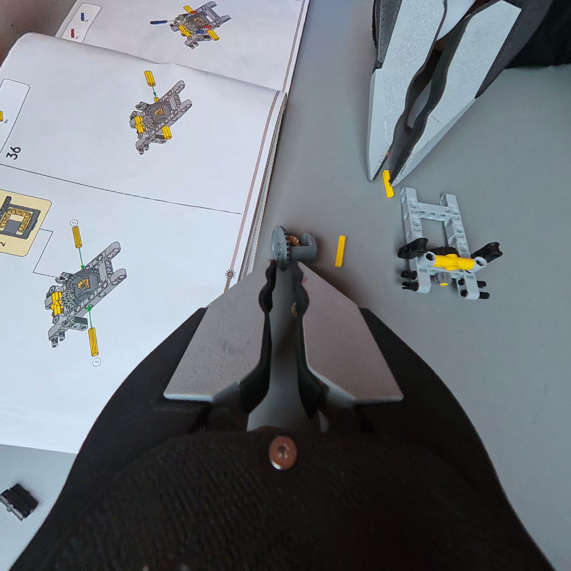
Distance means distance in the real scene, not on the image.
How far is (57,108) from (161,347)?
207 mm

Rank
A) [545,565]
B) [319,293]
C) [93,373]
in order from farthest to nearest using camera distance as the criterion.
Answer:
1. [93,373]
2. [319,293]
3. [545,565]

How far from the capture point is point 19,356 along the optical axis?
132 mm

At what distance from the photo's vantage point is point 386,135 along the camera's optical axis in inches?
6.37

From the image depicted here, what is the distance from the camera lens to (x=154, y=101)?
0.584 feet

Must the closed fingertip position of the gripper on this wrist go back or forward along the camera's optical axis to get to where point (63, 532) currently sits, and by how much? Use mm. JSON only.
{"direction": "back", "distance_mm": 109}

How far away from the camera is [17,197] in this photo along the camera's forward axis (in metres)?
0.15

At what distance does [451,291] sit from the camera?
17.1 cm

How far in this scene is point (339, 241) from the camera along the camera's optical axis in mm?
169

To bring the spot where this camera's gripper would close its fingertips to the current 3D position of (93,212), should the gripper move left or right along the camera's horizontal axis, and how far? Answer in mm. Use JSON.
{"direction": "left", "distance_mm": 125}

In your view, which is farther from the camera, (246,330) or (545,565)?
(246,330)

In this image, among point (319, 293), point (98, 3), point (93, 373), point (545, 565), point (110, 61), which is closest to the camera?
point (545, 565)

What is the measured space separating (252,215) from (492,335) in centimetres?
18.3

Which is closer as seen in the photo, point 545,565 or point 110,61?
point 545,565

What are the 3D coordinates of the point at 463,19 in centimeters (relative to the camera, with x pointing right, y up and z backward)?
(10.9, 16.4, -14.8)

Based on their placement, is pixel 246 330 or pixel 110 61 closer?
pixel 246 330

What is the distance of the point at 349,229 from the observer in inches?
6.94

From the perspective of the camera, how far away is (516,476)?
0.14 metres

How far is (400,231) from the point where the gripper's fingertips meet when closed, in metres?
0.09

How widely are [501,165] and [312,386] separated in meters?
0.26

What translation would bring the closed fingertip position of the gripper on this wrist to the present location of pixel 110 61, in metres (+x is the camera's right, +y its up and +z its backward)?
(-0.131, 0.153, -0.027)

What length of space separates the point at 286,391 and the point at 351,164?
17.6cm

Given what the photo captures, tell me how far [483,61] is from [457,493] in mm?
216

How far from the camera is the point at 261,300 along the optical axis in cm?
10.1

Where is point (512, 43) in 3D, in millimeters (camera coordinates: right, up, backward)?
(131, 140, -139)

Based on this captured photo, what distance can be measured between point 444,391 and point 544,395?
0.526 feet

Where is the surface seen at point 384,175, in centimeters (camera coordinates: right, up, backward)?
(7.8, 8.7, -18.9)
